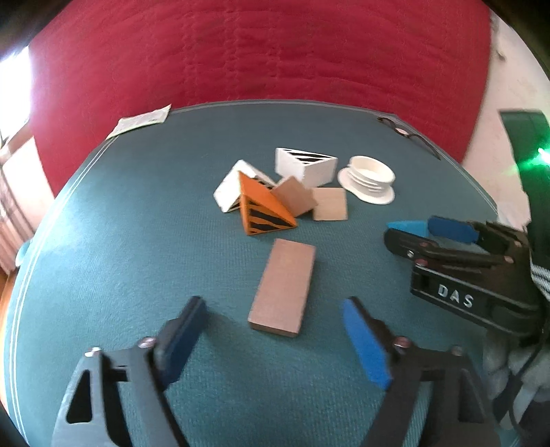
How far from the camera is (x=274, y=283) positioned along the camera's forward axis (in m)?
0.119

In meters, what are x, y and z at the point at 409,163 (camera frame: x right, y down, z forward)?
(0.212, -0.125, 0.274)

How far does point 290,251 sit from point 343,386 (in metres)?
0.089

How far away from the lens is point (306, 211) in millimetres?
167

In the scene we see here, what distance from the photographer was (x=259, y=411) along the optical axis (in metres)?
0.084

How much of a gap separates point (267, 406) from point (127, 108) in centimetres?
63.8

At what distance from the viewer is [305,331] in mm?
115

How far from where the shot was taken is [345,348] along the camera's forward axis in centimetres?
10.9

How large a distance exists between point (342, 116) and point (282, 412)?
0.488 m

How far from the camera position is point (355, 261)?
149 mm

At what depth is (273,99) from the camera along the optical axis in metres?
0.432

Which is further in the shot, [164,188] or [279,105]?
[279,105]

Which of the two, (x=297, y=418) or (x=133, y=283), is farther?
(x=133, y=283)

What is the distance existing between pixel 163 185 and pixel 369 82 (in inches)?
22.94

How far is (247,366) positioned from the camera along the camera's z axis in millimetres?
101

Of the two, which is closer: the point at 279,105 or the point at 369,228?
the point at 369,228

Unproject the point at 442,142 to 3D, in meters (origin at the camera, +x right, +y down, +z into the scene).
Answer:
(0.643, -0.385, 0.567)

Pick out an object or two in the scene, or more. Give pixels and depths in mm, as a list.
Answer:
- teal table [137, 223]: 161 mm
- flat brown wooden block [283, 286]: 118 mm
- orange striped wedge [261, 208]: 140 mm
- white ridged cap [367, 176]: 182 mm
